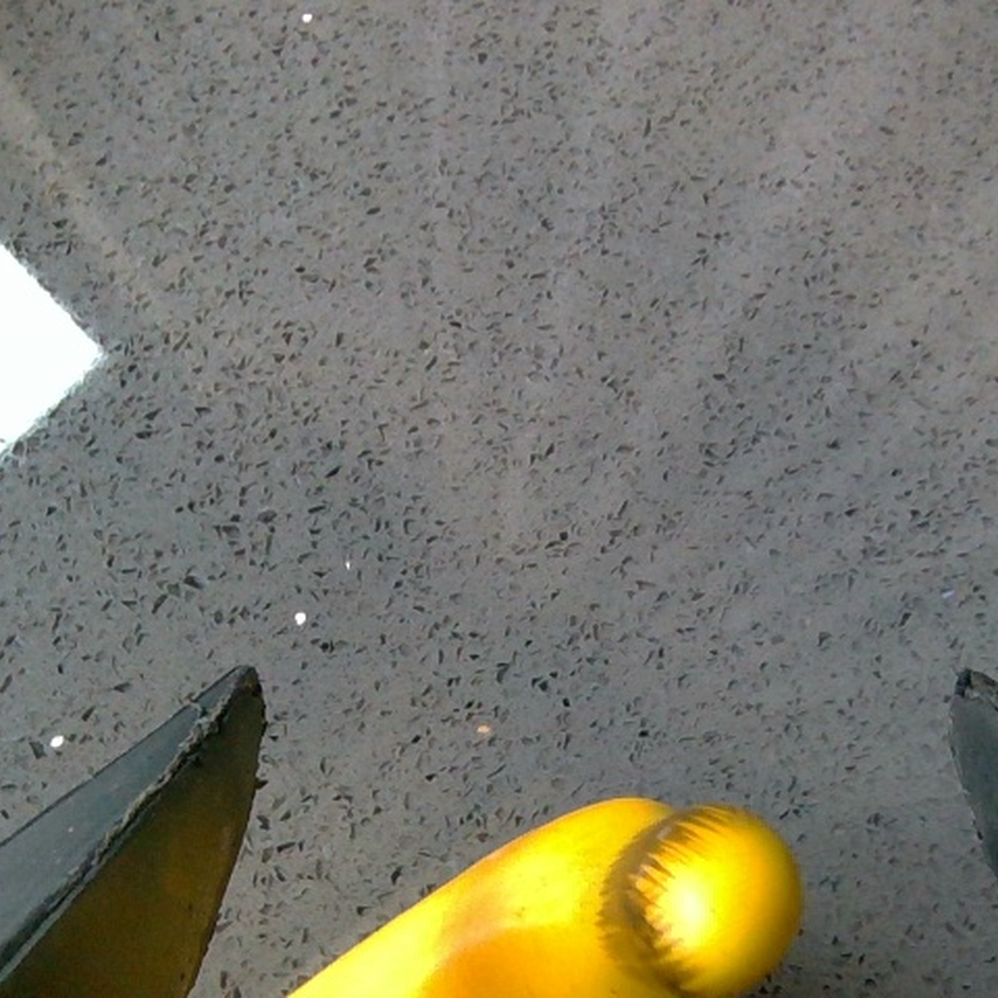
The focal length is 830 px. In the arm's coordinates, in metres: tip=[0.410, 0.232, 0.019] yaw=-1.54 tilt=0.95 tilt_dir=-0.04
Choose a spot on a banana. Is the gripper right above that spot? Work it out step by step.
Banana: at (628, 899)
Where the gripper would land: (542, 763)
Gap right in the picture ≈ -0.002 m
Gap up in the picture ≈ -0.022 m
Picture right, in the arm's axes = (cos(yaw), sin(yaw)) = (cos(-1.54), sin(-1.54)) = (0.031, -1.000)
Picture up, in the arm's axes = (-sin(yaw), cos(yaw)) = (1.000, 0.031)
Move = gap right × picture right + gap up × picture up = -0.002 × (0.031, -1.000) + (-0.022) × (1.000, 0.031) = (-0.022, 0.001) m
New position = tip + move = (0.410, 0.232) + (-0.022, 0.001) = (0.388, 0.233) m
Distance to move = √((-0.022)² + 0.001²) = 0.022 m
Lined up (within 0.02 m)? 0.022 ≥ 0.02, so no
